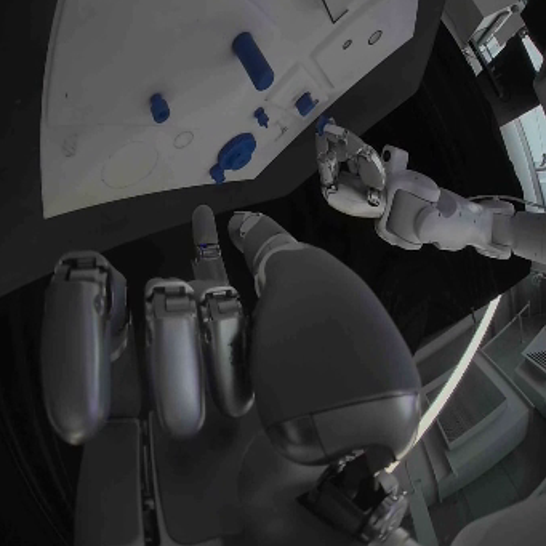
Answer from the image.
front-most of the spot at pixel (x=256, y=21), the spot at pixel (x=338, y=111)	the spot at pixel (x=256, y=21)
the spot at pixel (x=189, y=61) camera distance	0.116 metres
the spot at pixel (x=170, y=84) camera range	0.123 metres
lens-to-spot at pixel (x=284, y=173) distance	0.575 metres
